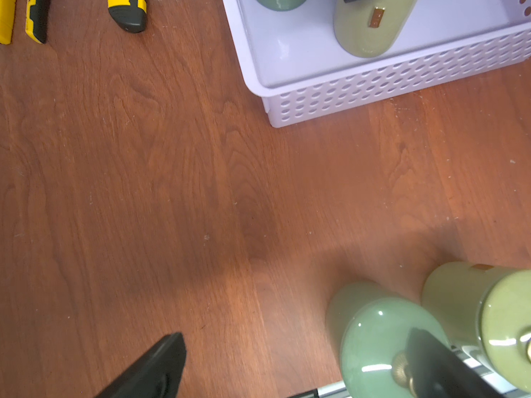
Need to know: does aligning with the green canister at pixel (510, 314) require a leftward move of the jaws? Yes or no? no
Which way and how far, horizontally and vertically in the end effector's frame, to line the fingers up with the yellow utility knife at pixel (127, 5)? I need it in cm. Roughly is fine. left: 19 cm, up: 15 cm
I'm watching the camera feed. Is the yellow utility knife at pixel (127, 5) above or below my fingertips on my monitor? above
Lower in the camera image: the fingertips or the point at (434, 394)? the point at (434, 394)
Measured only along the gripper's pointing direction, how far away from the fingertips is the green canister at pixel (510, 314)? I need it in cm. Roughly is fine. 5 cm
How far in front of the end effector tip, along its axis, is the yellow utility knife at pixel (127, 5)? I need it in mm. 268 mm
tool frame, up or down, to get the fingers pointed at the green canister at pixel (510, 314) down
